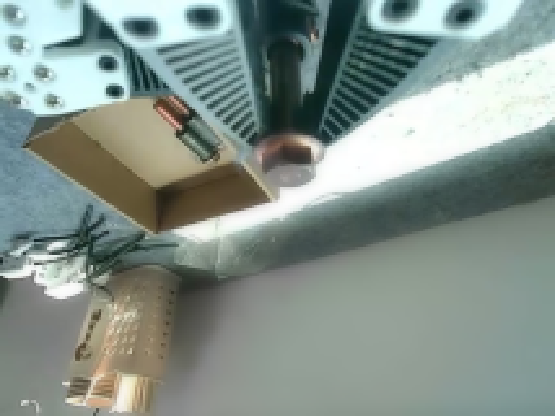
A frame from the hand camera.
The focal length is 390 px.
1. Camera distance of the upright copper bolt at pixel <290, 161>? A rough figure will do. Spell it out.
Ten centimetres.
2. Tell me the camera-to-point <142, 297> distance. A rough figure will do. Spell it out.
Fifty-seven centimetres.
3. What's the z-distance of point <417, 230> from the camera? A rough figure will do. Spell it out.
Forty-six centimetres.
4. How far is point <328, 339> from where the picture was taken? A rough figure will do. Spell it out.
Forty-nine centimetres.
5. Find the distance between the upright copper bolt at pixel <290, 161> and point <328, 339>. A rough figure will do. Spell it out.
Forty-three centimetres.
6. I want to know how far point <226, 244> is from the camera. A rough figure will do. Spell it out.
Fifty centimetres.
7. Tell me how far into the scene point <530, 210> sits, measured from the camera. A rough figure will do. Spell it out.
Forty-four centimetres.
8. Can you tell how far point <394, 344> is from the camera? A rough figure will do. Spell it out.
Forty-four centimetres.
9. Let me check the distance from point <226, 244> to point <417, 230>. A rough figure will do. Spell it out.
Twenty-three centimetres.
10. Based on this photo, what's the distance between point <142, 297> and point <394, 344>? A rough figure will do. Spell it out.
Thirty-five centimetres.
